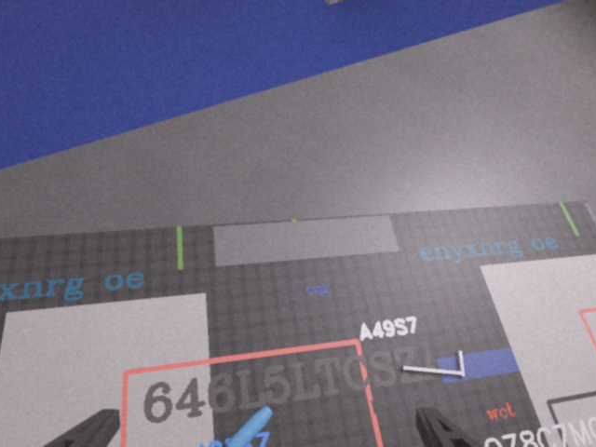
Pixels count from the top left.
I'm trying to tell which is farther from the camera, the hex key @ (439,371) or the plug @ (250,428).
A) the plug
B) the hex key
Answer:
B) the hex key
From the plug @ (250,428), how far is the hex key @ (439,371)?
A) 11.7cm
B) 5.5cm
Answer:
A) 11.7cm
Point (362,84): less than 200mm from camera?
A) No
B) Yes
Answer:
A) No
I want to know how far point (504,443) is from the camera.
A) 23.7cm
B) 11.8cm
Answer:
A) 23.7cm
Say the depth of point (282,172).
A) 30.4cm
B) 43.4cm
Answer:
A) 30.4cm
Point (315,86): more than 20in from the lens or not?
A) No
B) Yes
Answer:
A) No
